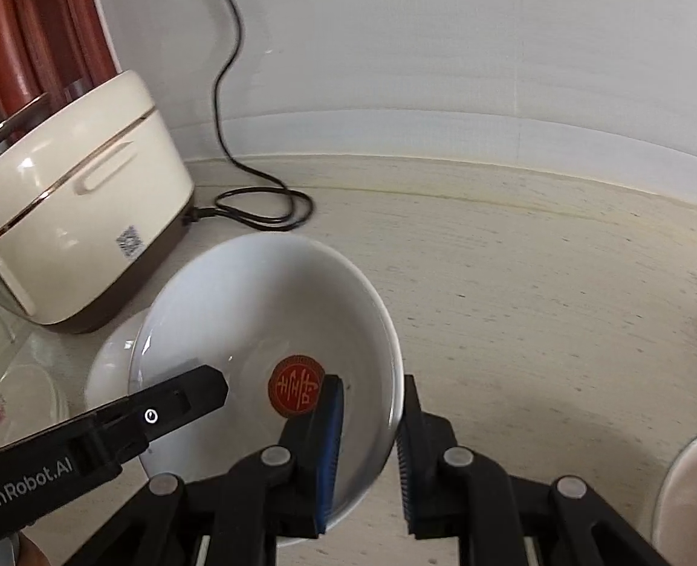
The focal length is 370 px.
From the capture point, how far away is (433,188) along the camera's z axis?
1.246 ft

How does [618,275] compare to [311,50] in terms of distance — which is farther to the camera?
[311,50]

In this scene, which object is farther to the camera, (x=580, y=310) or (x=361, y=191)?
(x=361, y=191)

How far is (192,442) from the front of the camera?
0.135 m

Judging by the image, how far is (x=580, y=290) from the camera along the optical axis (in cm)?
26.1

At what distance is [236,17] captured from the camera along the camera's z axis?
311 millimetres

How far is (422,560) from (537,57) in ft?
1.267

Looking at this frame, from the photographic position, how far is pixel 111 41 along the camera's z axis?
39.0 cm

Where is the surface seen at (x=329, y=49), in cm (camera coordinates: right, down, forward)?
(-2.1, -23.7, 32.5)

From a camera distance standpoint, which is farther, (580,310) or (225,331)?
(580,310)

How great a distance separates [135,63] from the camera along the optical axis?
1.344ft

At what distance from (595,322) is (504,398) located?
102 mm

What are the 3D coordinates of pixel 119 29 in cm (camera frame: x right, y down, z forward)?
(-33.7, -37.1, 37.0)

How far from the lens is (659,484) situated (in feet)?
0.469

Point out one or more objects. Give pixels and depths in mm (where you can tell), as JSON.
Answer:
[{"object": "floral plate", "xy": [24, 405]}, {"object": "cream rice cooker", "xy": [73, 199], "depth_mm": 261}, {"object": "held bowl", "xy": [222, 318], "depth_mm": 149}]

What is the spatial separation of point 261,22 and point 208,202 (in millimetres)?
244

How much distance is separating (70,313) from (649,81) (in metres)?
0.587

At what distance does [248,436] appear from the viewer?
0.147 meters
